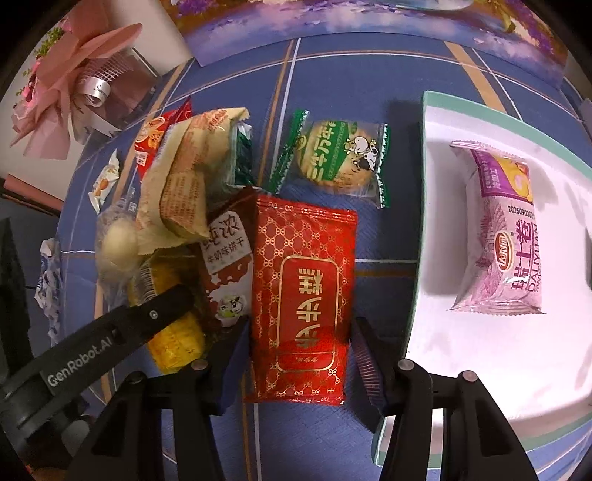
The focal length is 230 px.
- From this photo, how wide is the red patterned packet at (x=305, y=246)?
[A] 175 millimeters
[B] 78 millimeters
[C] 117 millimeters
[D] 52 millimeters
- D
- If you stretched a string from the red patterned packet at (x=305, y=246) straight to the green biscuit packet at (x=340, y=156), how long would it be?
[A] 125 millimeters
[B] 265 millimeters
[C] 58 millimeters
- C
